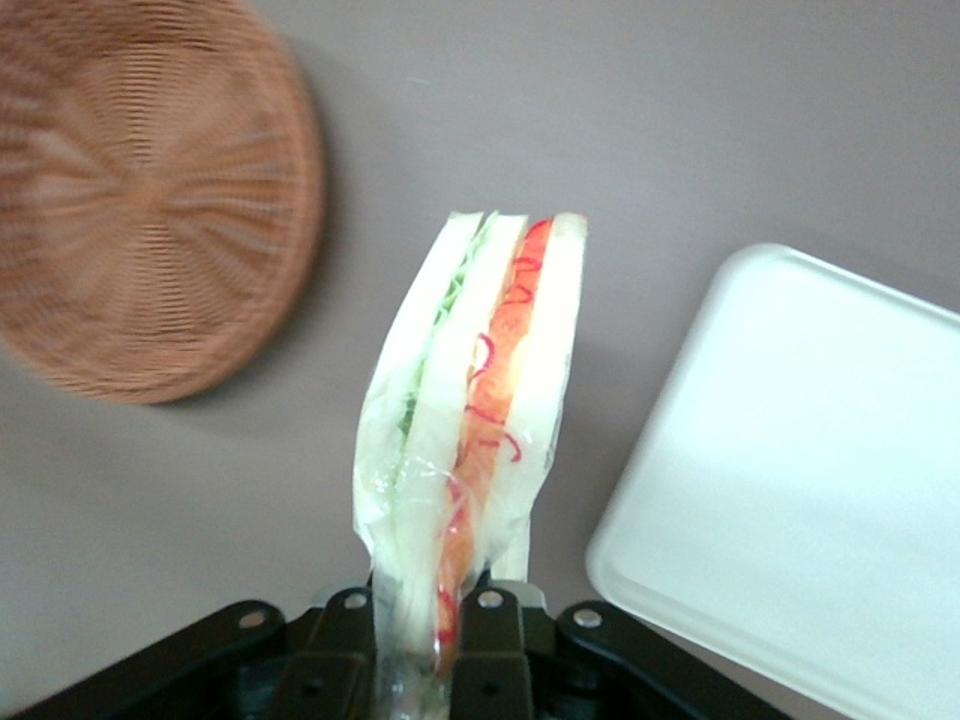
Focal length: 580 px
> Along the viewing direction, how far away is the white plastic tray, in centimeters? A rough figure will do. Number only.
38
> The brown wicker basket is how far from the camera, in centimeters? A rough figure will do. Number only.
42
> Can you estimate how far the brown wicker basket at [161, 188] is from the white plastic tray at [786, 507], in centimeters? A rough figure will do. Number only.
49
